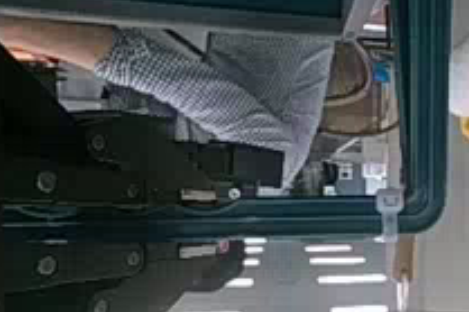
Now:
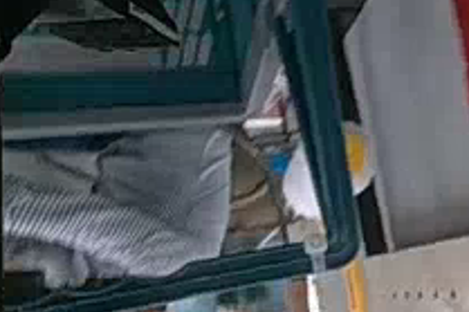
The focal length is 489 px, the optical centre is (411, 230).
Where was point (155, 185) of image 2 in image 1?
[259, 65]
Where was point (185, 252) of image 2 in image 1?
[279, 140]
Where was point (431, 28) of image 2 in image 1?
out of view
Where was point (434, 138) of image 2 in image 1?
out of view
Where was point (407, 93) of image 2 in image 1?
out of view
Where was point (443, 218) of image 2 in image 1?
out of view
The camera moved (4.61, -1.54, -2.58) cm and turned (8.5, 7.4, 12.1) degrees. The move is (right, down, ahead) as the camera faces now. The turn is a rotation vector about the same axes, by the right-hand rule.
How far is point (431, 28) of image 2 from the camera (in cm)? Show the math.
Match in image 1: out of view, so can't triangulate
Depth ≈ 38.6 cm
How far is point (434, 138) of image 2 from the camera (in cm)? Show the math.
Match in image 1: out of view, so can't triangulate
Depth ≈ 40.9 cm
